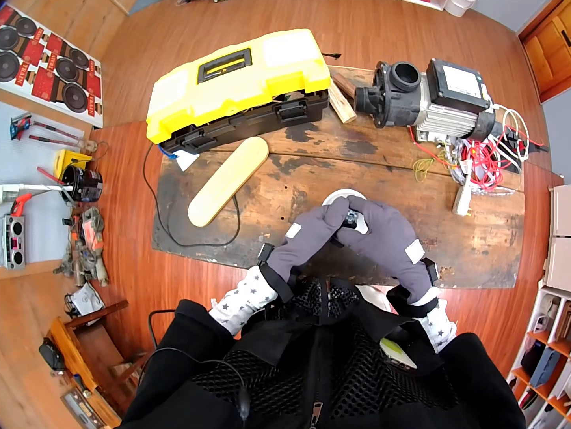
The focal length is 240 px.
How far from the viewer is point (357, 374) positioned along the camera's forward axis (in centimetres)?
19.3

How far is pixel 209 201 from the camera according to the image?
628 mm

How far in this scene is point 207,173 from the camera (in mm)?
643

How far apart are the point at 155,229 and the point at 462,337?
79.9 centimetres

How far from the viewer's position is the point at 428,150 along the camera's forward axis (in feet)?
1.781

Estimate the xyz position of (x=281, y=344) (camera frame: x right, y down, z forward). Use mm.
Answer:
(-7, 159, 266)

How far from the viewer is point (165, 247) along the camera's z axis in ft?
2.151

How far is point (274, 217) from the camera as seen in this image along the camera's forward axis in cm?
61.2

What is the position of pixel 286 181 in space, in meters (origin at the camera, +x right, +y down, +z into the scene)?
(0.003, -0.083, 0.614)

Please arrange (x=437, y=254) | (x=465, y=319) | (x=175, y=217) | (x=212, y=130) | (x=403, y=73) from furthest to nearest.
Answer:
(x=465, y=319), (x=175, y=217), (x=437, y=254), (x=212, y=130), (x=403, y=73)

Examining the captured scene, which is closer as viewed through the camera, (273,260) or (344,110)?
(273,260)

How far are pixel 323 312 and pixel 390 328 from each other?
0.159 metres

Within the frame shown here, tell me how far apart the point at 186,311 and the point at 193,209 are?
36.8 cm

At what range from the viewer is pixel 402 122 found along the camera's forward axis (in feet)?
1.426

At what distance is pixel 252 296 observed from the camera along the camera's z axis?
1.217 ft

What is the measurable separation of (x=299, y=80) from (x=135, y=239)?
168.2 centimetres

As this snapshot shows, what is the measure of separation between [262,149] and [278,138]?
53 millimetres

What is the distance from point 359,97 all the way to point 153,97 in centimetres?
46.7

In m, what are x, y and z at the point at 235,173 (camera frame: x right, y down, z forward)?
(-0.132, -0.107, 0.615)

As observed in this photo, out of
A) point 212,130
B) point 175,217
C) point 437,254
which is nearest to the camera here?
point 212,130

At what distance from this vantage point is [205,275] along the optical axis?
4.790 feet

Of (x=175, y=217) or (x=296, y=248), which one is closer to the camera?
(x=296, y=248)

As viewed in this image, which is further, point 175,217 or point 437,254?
point 175,217
